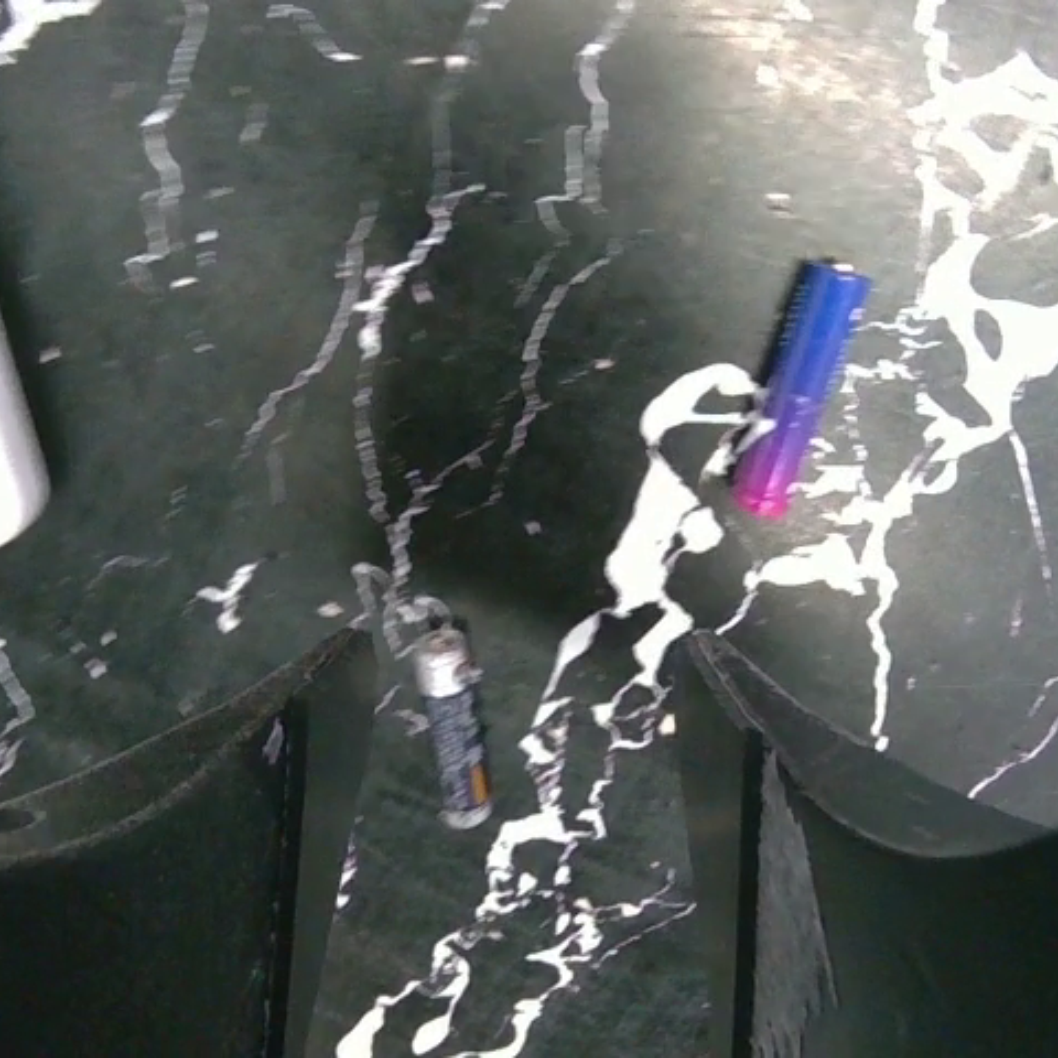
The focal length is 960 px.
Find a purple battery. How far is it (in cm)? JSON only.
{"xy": [829, 292], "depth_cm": 15.3}
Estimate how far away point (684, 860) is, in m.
0.211
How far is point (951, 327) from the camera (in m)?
0.160
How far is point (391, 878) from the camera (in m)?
0.217
